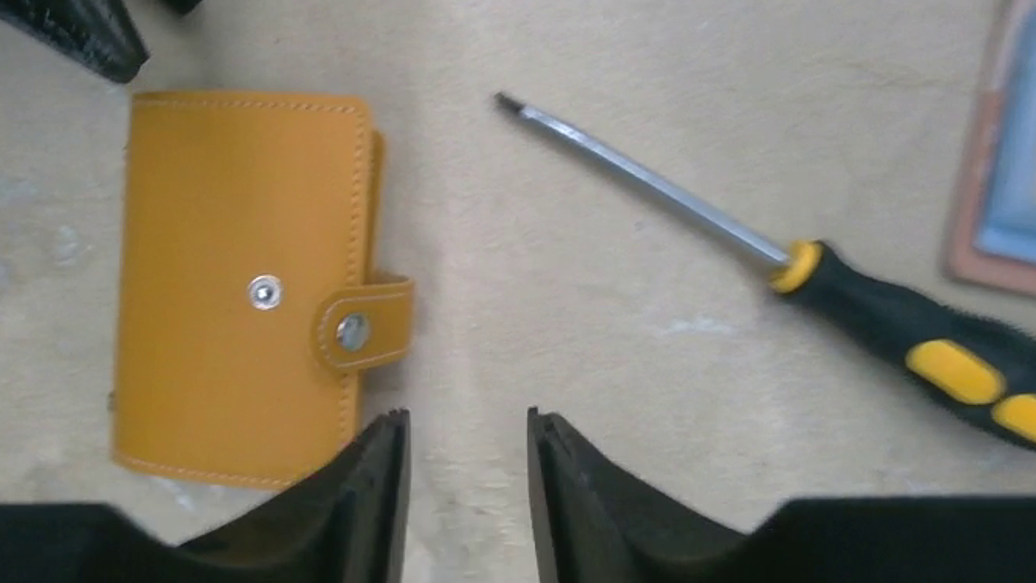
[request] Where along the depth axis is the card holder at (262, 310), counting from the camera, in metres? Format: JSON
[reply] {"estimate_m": 0.175}
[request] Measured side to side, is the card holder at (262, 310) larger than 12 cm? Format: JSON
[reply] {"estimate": false}
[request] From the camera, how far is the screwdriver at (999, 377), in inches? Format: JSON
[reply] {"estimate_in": 7.2}
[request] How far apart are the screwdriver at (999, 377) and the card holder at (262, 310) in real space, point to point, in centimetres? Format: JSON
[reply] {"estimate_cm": 20.0}
